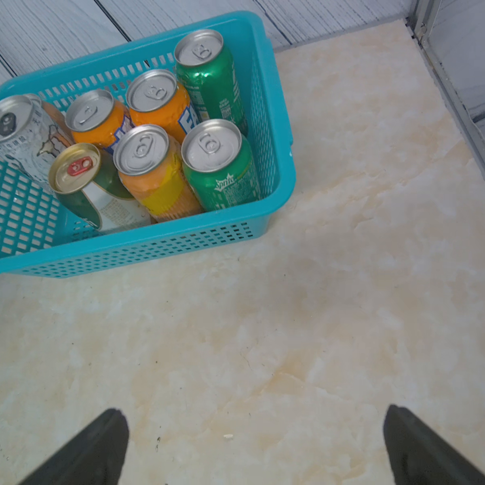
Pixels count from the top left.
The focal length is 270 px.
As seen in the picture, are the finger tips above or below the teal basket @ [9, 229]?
below
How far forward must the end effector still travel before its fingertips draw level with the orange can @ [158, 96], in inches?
9.4
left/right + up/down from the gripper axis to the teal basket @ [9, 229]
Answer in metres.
0.285 left and 0.023 down
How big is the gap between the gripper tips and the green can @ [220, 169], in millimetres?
176
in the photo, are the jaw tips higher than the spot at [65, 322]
no
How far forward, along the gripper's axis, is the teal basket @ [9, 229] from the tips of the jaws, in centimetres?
22.6
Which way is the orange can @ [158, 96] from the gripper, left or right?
left
